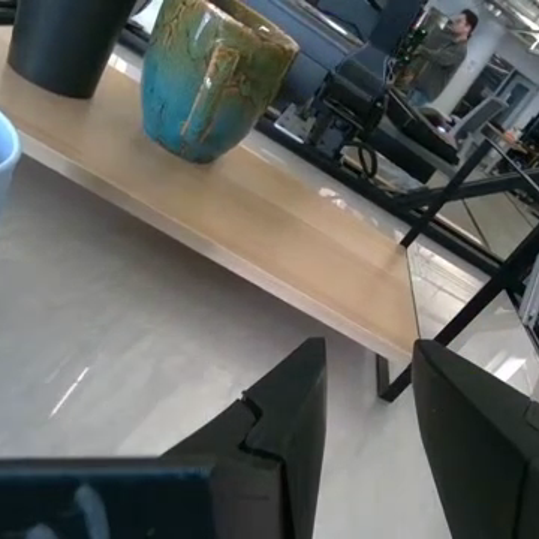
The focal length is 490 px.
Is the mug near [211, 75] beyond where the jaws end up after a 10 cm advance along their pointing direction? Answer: Yes
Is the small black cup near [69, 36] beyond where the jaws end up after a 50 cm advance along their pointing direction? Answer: No
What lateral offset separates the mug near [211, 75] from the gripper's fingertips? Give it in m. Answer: Best guess: 0.090 m to the left.
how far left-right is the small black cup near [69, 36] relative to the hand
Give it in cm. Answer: Estimate: 19.4 cm to the left.
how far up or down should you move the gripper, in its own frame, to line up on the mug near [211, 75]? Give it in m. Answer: Move the gripper 0.070 m up.
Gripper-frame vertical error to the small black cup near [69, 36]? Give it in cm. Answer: You'd move 9.7 cm up.
